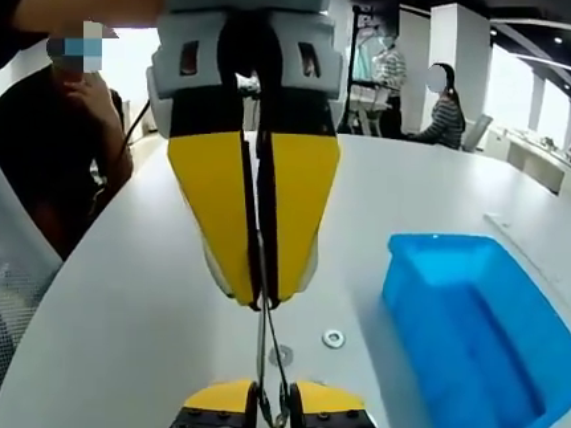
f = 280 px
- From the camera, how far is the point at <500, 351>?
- Roughly 153 millimeters.
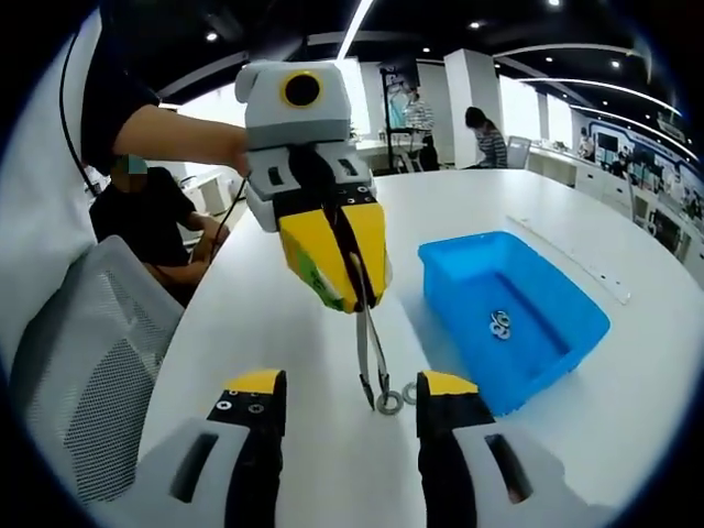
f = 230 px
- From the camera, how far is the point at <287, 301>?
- Roughly 257 millimeters.
